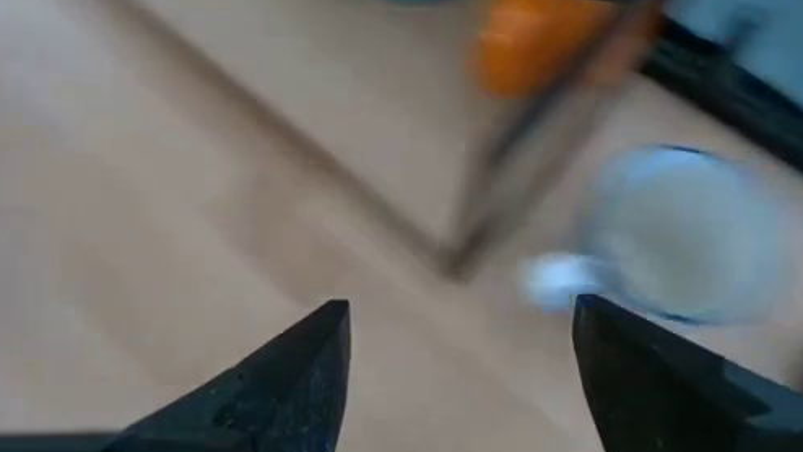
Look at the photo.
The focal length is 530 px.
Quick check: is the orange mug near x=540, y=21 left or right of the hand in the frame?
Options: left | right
right

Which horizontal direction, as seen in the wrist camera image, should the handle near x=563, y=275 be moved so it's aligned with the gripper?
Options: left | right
left

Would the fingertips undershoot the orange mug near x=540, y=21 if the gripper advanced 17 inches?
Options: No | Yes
No

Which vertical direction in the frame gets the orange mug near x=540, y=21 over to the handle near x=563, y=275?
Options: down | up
down

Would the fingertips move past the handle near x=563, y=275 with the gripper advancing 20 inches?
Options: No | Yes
Yes

